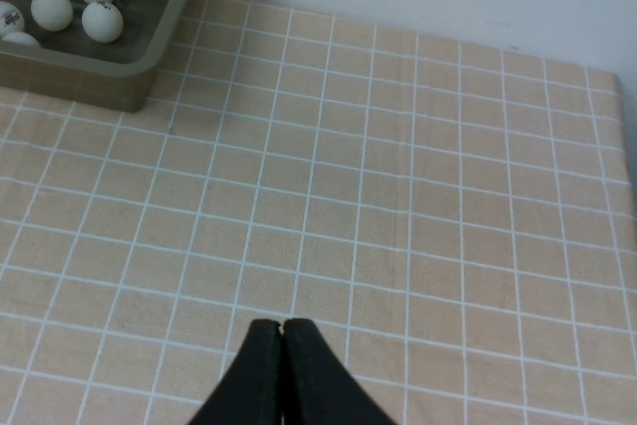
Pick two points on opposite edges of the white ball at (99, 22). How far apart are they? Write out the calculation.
Actual span ≈ 4.0 cm
Edge pixels: (82, 22), (123, 22)
Span in pixels = 123 − 82 = 41 px
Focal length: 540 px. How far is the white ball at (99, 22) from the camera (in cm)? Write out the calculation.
Depth = focal length × actual span / span in pixels = 540 × 4.0 / 41 = 52.7 cm
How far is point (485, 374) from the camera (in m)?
0.44
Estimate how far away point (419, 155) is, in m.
0.54
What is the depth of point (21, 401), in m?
0.40
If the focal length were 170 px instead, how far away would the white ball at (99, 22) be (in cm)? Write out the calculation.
Depth = focal length × actual span / span in pixels = 170 × 4.0 / 41 = 16.6 cm
